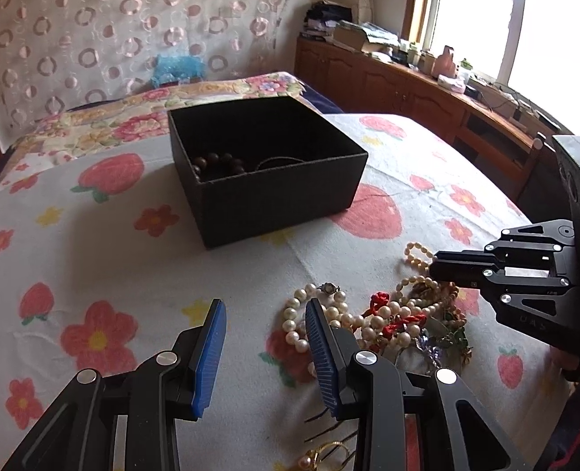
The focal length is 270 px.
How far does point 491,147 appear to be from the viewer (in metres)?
0.957

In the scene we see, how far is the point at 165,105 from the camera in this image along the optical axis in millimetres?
1024

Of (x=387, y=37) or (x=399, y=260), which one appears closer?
(x=399, y=260)

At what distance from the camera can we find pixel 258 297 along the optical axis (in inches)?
6.50

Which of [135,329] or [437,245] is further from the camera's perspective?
[437,245]

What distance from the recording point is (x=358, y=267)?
192 mm

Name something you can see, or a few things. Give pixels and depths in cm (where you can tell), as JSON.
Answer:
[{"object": "box", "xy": [268, 167]}, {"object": "gold ring", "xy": [326, 460]}, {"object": "dark bead bracelet", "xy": [218, 163]}, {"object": "desk", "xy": [112, 273], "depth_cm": 15.7}]

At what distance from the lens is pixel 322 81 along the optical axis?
182.3 cm

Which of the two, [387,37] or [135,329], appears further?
[387,37]

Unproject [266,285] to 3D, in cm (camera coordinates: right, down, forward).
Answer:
(-1.5, 3.2, 17.2)

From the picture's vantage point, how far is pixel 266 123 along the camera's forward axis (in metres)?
0.266

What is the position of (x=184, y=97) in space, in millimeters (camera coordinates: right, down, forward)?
(-473, -642, 1079)

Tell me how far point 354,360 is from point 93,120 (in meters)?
1.317

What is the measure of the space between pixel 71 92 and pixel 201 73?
0.971m

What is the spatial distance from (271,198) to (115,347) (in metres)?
0.136

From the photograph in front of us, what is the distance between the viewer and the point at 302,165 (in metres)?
0.168

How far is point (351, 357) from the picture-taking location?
0.247 feet

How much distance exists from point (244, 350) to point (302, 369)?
3.4cm
